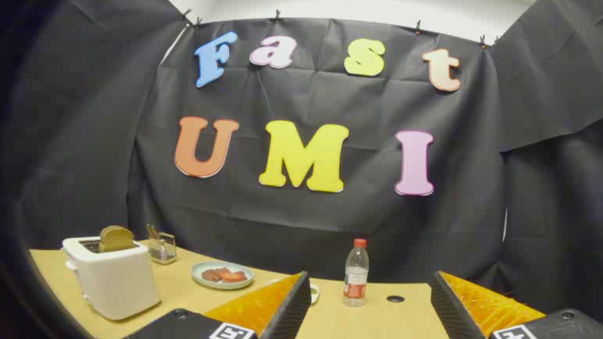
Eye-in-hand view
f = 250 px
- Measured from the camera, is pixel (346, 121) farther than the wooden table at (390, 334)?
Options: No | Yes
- Yes
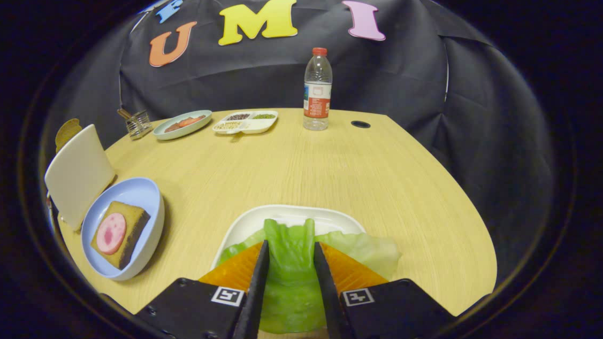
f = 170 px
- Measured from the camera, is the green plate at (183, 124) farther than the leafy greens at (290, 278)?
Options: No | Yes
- Yes
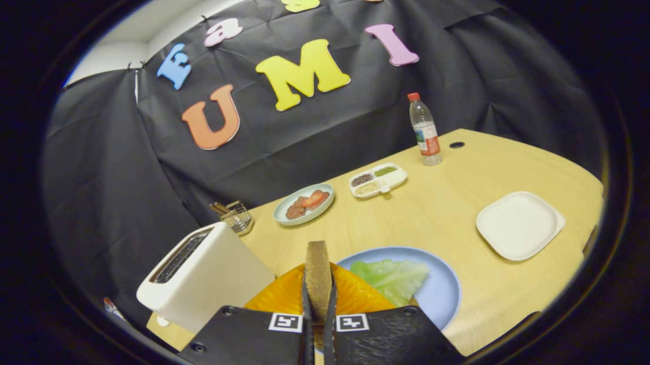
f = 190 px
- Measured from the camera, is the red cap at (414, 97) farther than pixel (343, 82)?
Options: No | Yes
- No
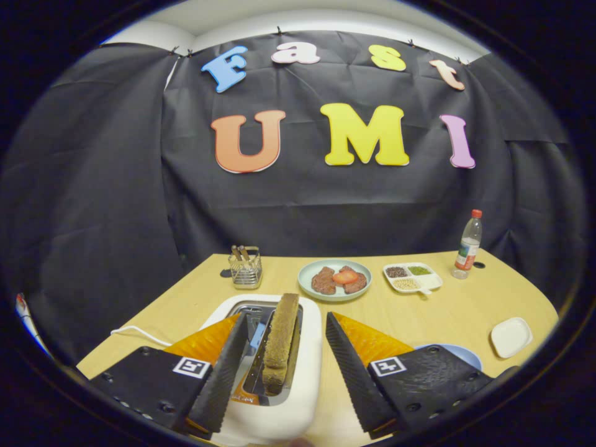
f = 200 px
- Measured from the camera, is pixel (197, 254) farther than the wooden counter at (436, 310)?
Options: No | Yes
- Yes
